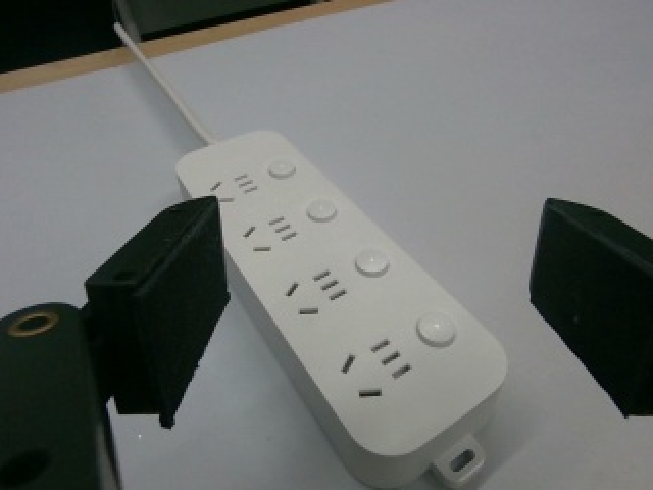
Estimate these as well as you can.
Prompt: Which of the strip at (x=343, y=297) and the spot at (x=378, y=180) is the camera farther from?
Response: The spot at (x=378, y=180).

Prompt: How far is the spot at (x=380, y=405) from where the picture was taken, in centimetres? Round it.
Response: 15 cm.

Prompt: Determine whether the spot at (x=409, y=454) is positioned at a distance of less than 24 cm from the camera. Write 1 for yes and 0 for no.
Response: 1

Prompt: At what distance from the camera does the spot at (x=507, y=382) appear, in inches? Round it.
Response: 7 in.

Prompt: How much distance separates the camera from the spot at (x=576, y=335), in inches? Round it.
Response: 4 in.

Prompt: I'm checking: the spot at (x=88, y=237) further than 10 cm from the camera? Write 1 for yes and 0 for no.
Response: 1

